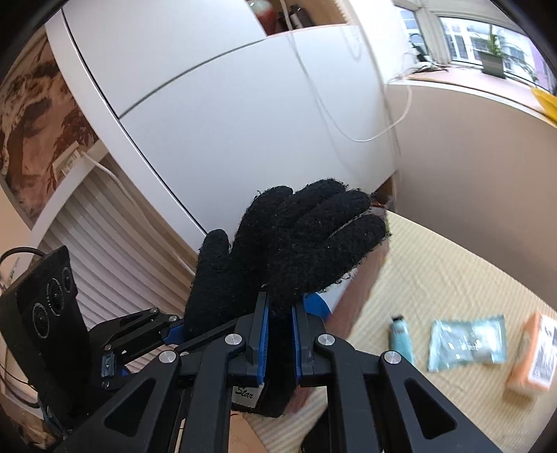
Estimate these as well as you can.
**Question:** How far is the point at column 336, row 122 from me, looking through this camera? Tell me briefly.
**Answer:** It's 434 millimeters away.

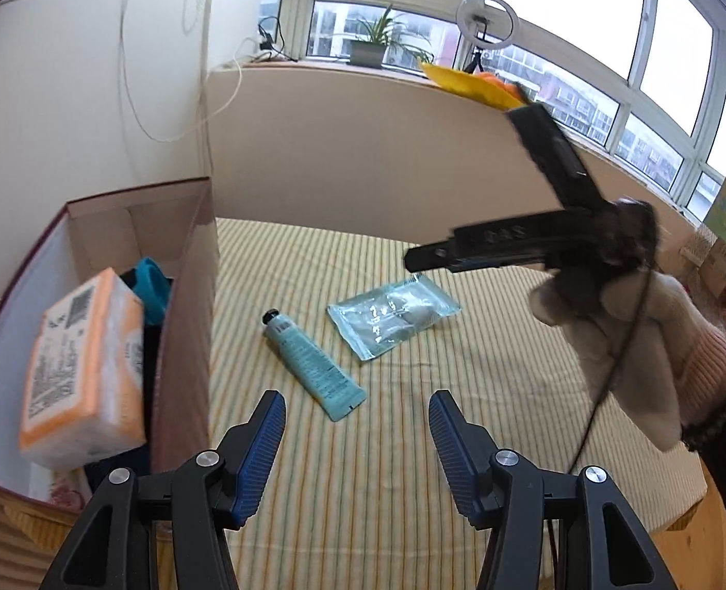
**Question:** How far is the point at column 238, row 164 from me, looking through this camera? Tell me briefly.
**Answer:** It's 640 millimeters away.

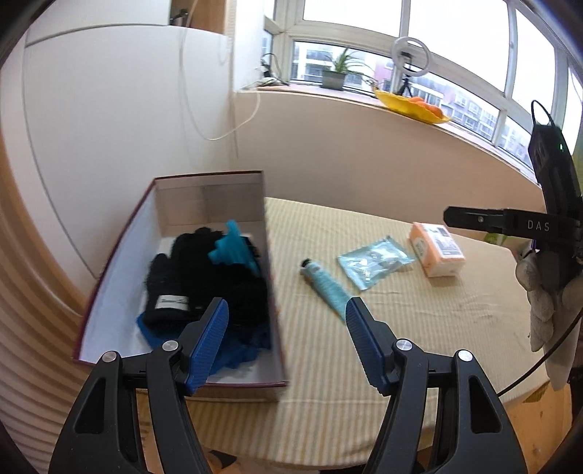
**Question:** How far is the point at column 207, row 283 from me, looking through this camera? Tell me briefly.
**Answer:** It's 241 millimeters away.

